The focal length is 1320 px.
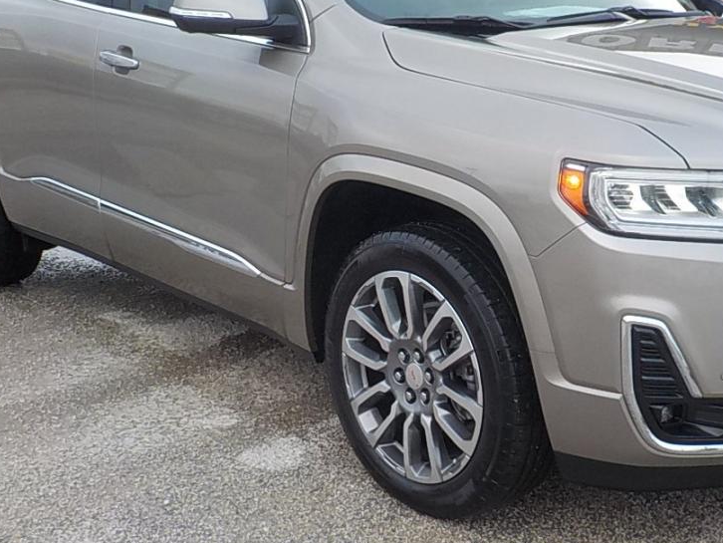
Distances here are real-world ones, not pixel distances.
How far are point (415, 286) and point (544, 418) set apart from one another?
55 cm

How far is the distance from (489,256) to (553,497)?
86 centimetres

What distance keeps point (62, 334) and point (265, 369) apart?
1.02 metres

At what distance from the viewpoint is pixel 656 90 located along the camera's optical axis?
341 cm

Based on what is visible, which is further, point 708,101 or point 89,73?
point 89,73

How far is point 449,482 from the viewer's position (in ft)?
12.3

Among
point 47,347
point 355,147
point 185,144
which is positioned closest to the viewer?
point 355,147

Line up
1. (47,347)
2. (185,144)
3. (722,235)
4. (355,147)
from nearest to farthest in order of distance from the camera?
1. (722,235)
2. (355,147)
3. (185,144)
4. (47,347)

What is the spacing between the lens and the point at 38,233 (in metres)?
5.65

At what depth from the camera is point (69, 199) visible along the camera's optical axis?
5.27 m

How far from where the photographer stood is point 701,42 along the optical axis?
406 cm

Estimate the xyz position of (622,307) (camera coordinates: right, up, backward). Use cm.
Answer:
(64, -9, -321)

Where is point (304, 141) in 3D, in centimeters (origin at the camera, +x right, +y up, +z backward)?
(-17, 40, -404)

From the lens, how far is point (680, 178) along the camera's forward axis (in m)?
3.19

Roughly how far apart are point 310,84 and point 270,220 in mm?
472

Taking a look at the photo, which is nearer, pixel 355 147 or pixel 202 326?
pixel 355 147

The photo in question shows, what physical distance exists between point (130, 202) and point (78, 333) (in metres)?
0.99

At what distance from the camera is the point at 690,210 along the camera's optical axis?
319 centimetres

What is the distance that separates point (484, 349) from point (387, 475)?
64cm

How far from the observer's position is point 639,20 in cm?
452

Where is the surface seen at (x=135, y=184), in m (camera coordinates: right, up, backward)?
(-0.82, 0.32, -4.86)

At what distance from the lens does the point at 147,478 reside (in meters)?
4.23

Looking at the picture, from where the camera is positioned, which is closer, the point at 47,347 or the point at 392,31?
the point at 392,31
